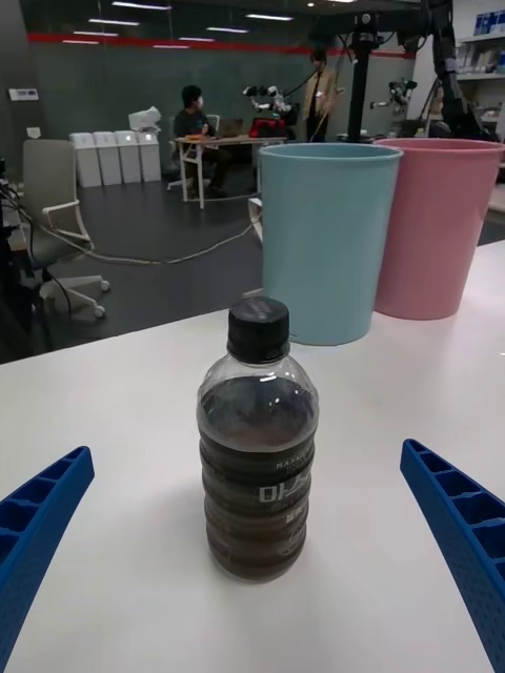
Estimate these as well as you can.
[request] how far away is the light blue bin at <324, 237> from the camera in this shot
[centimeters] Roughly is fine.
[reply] 45
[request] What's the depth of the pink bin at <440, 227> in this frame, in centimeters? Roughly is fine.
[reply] 51
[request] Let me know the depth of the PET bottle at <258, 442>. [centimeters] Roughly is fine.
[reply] 21
